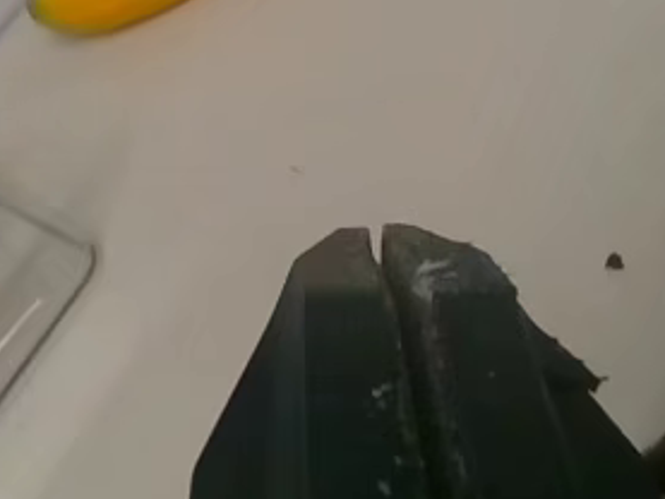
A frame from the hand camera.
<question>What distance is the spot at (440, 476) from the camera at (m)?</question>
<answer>0.065</answer>
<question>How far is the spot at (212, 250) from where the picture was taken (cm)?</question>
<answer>33.0</answer>
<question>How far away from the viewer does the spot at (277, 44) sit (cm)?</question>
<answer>37.6</answer>
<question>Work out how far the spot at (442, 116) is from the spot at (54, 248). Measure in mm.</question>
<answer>162</answer>
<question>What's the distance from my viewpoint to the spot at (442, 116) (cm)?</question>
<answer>31.1</answer>
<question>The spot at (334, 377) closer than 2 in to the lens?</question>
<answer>nope</answer>
